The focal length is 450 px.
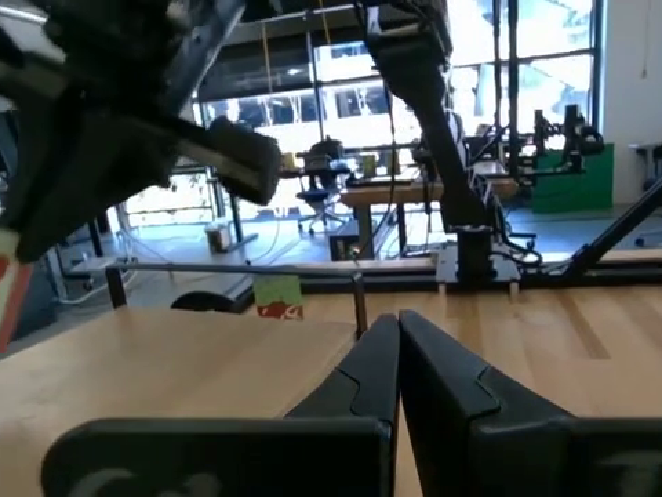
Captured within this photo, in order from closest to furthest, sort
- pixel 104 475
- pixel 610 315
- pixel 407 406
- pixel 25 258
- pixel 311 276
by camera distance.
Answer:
pixel 104 475
pixel 407 406
pixel 25 258
pixel 610 315
pixel 311 276

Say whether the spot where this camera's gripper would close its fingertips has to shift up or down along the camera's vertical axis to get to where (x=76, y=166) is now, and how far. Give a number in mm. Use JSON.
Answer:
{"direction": "up", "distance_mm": 58}

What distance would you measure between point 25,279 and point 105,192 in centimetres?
5.5

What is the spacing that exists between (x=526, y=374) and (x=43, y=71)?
1.495 feet

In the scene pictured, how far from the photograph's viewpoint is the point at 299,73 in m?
4.233

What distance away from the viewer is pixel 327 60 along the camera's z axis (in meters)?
4.147

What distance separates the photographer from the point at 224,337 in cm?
26.4

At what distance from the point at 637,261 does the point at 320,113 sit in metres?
3.810

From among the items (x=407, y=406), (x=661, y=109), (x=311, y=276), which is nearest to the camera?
(x=407, y=406)

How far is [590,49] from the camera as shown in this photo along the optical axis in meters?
3.872

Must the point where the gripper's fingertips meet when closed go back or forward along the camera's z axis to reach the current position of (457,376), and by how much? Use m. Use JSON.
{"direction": "back", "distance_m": 0.038}

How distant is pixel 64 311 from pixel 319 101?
2750 mm

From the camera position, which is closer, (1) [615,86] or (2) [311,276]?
(2) [311,276]

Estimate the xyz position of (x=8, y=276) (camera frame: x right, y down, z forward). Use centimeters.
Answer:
(-14.5, 1.3, 20.8)

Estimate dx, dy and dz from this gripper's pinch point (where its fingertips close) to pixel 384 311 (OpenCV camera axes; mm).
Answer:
(62, 71, 536)

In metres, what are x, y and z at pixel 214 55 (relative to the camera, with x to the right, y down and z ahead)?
(-0.063, -0.104, 0.246)

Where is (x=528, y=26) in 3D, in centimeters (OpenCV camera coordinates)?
(183.1, -204.6, 402.6)

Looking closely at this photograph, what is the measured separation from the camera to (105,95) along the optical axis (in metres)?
0.209

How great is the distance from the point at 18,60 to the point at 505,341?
50.3 cm

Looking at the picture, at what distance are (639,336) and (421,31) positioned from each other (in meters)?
0.415

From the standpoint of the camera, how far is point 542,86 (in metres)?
4.061

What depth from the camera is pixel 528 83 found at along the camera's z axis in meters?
4.090

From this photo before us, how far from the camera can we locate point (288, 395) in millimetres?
196

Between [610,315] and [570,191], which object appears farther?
[570,191]

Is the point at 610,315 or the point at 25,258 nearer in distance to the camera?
the point at 25,258

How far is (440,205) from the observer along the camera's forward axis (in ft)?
2.163

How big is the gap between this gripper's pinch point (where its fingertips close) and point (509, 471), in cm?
6.3
